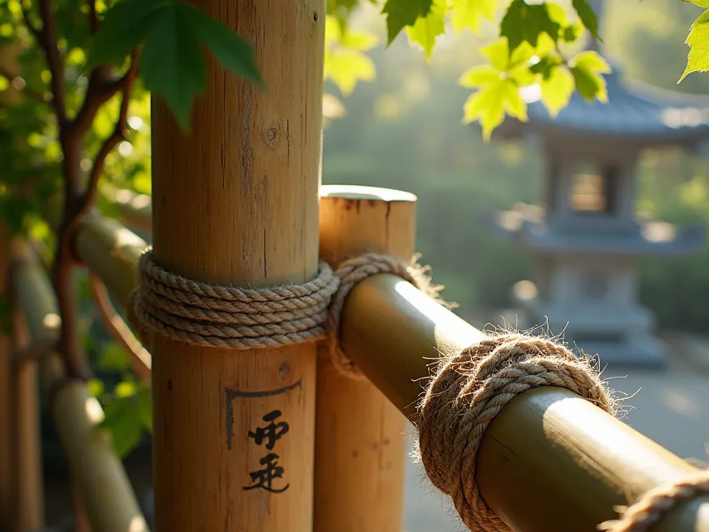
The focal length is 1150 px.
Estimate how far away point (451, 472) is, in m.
0.723
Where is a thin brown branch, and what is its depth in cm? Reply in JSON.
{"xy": [115, 134], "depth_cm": 111.9}
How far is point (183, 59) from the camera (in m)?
0.680
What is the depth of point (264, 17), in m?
0.777
